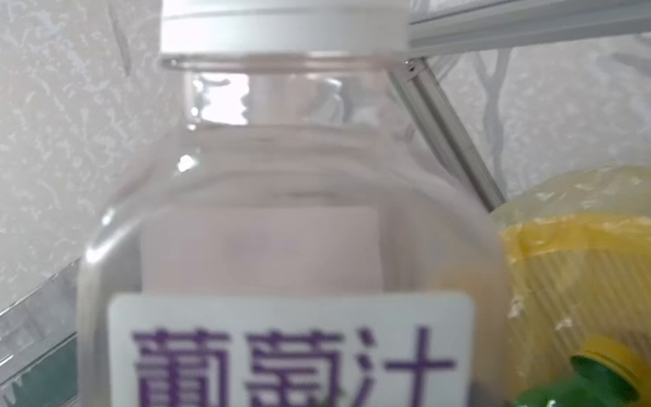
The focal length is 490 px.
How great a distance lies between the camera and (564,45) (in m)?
0.418

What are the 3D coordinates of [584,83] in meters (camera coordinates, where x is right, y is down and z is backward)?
(0.196, -0.093, -0.433)

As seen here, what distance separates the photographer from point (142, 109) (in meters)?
0.499

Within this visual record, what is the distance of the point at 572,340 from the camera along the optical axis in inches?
14.21

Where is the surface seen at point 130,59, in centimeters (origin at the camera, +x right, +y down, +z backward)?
(-21.1, -14.4, -48.3)

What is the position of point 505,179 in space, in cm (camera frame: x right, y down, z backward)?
(19.2, -3.2, -61.6)

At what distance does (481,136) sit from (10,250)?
1.748 feet

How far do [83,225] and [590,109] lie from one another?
48.5 cm

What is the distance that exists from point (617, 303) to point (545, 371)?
0.063m

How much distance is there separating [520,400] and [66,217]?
0.425 metres

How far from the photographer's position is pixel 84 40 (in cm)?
46.0

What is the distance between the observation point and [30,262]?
1.598 ft

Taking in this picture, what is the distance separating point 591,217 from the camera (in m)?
0.321

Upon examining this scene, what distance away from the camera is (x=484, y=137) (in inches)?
23.26

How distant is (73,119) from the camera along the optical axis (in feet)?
1.551

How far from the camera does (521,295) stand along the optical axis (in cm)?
35.4

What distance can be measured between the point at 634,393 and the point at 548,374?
43 millimetres
